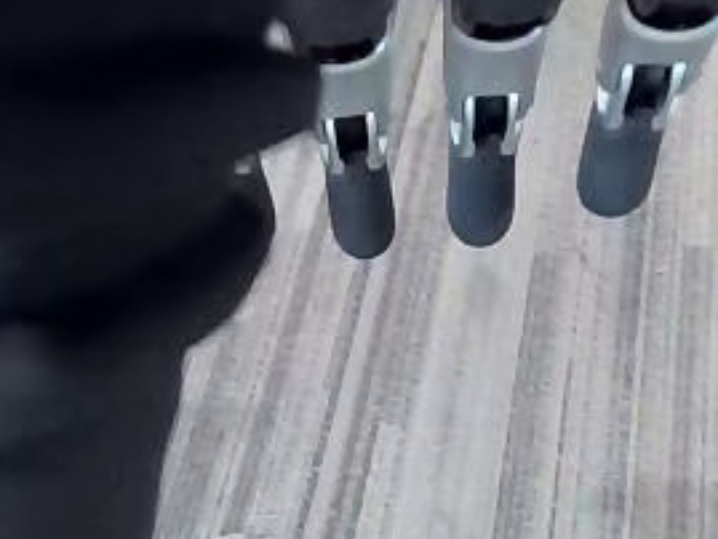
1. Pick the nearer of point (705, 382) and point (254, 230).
point (254, 230)
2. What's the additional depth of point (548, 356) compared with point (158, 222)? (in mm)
613
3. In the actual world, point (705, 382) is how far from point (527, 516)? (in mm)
175
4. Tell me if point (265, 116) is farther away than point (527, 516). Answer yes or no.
no
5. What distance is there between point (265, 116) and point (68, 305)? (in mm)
22
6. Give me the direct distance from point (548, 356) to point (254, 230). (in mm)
631
